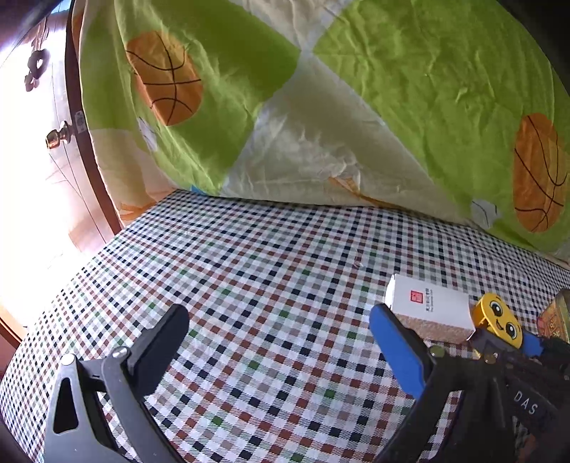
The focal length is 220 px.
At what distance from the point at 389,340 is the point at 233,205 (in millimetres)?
269

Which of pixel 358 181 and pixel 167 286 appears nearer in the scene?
pixel 167 286

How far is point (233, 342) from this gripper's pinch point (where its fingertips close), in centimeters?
5.6

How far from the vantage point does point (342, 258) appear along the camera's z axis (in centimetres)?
21.2

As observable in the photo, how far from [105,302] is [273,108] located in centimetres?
28.5

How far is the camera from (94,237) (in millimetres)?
522

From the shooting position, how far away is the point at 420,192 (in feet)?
0.748

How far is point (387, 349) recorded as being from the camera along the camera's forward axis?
0.085 m

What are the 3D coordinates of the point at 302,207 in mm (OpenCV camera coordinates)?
(32, -49, 289)

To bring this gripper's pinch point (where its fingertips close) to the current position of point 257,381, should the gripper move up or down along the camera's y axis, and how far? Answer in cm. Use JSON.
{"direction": "down", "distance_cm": 5.9}

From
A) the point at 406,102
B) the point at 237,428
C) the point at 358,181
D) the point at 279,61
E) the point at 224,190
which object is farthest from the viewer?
the point at 224,190

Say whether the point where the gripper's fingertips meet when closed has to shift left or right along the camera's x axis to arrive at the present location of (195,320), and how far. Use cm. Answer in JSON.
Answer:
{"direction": "left", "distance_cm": 6.9}

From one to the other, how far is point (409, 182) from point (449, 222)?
0.094 meters

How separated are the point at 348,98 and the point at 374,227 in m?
0.155

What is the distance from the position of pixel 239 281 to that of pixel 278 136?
168 millimetres

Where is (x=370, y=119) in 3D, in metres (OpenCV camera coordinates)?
(0.100, -0.135, 0.195)

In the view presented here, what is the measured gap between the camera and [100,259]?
234 millimetres

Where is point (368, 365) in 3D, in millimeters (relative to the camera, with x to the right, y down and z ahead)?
(63, 85, 127)

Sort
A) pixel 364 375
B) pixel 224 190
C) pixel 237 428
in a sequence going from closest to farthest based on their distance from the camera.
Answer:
pixel 237 428, pixel 364 375, pixel 224 190

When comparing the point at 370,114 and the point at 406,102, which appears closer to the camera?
the point at 406,102

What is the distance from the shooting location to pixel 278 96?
204mm

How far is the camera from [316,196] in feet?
0.903

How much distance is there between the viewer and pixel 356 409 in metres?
0.104

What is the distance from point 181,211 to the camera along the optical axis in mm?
308

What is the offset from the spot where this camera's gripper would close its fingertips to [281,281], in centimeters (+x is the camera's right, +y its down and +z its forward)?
(0.3, 0.0, 6.4)

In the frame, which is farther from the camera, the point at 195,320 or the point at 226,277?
the point at 226,277

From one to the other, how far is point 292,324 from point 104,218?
548 mm
